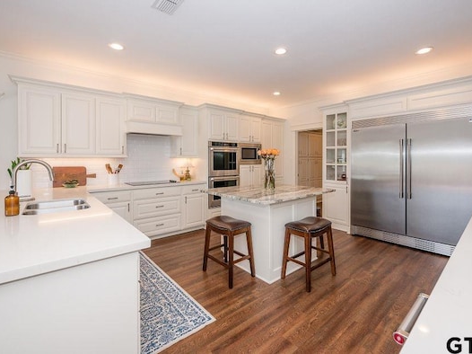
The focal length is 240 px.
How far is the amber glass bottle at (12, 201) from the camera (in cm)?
155.9
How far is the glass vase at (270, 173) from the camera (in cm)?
307.8
